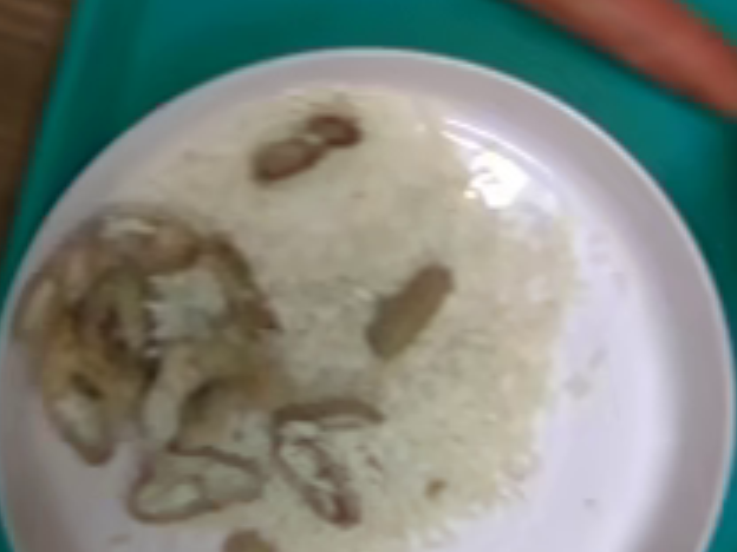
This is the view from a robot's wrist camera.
How far does the surface at [37, 231] lie from the point of view of this shot in mm? A rough figure will do. Spell it out.
=> two hundred eighty-three millimetres
From the camera, how far is the surface at [621, 468] in mm? A rough figure will do. Spell it out.
=> three hundred nine millimetres
Give me the direct distance from the surface at [621, 468] to the surface at [497, 472]. Answer in mm. A rough figure will do. Spell it out.
=> thirty-three millimetres
Estimate how far from the lens the surface at [281, 380] is. Answer in mm. A rough figure will do. Spell it out.
=> two hundred eighty-three millimetres
please estimate depth for the surface at [256, 249]
Answer in mm. A rough figure will do. Spell it out.
=> two hundred ninety millimetres
I'd like the distance from the camera to the surface at [522, 178]. Answer in mm. A rough figure will do. Spell it out.
=> two hundred ninety-seven millimetres
Depth reading at the surface at [26, 348] in mm? A rough figure will do. Spell it out.
=> two hundred eighty millimetres
What depth would a depth sensor at the camera report for the surface at [497, 472] in mm? A rough figure will do. Spell it out.
=> three hundred five millimetres
